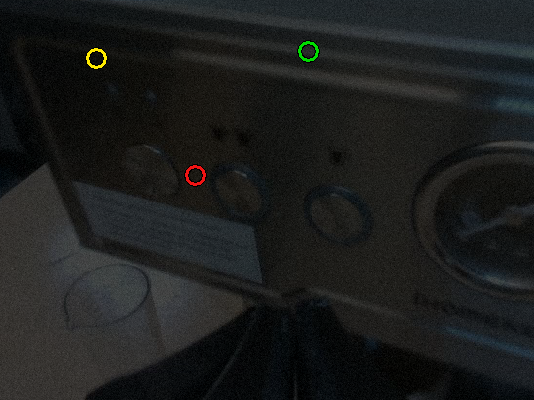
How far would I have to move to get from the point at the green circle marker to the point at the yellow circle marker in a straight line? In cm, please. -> approx. 6.3 centimeters
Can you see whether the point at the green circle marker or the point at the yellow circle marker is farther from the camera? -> the point at the yellow circle marker
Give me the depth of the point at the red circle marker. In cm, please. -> approx. 17.6 centimeters
